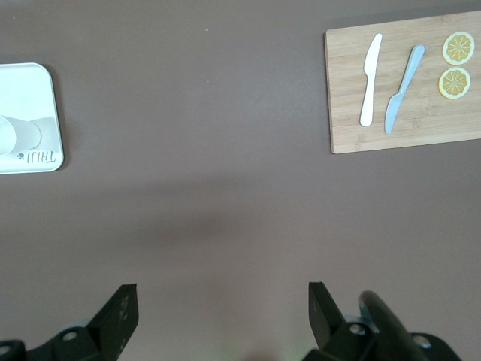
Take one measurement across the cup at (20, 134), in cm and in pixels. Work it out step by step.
Real size ≈ 6.3 cm
Opposite edges: (20, 119), (20, 150)
Apparent size = 150 − 119 = 31 px
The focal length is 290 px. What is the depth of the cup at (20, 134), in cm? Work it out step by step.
Depth = focal length × real size ÷ apparent size = 290 × 6.3 ÷ 31 = 58.9 cm
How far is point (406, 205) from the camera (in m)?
0.618
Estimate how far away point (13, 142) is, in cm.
59.2
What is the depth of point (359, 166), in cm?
60.7
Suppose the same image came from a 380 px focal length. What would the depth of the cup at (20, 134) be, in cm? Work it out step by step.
Depth = focal length × real size ÷ apparent size = 380 × 6.3 ÷ 31 = 77.2 cm
